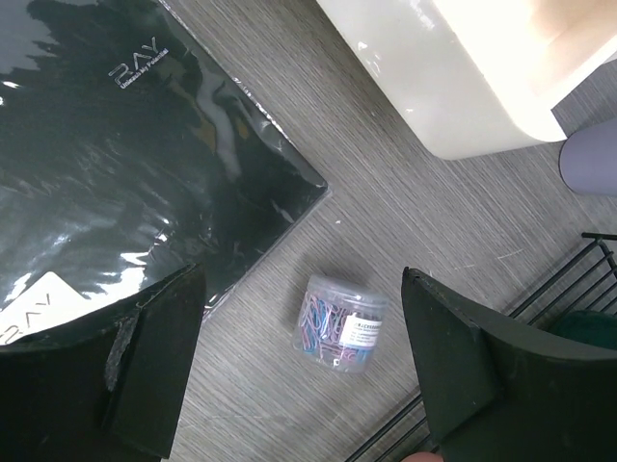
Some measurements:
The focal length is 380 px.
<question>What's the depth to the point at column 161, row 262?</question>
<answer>The camera is 262 mm from the point at column 161, row 262.</answer>
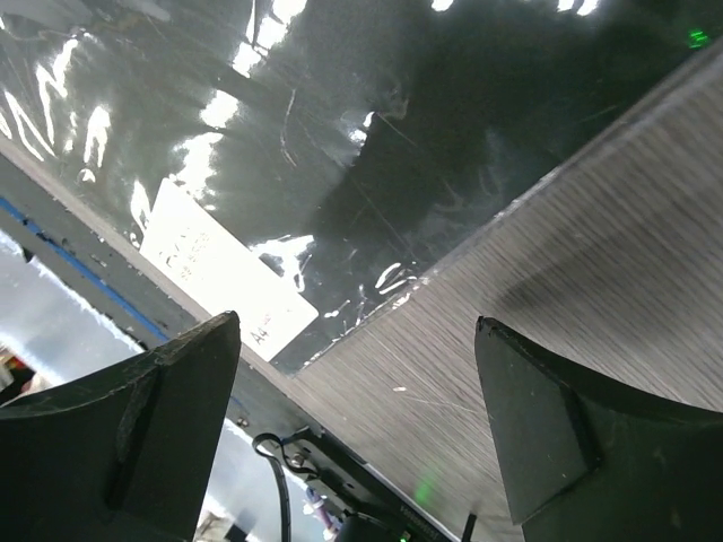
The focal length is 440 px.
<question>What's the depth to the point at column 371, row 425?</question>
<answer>The camera is 257 mm from the point at column 371, row 425.</answer>
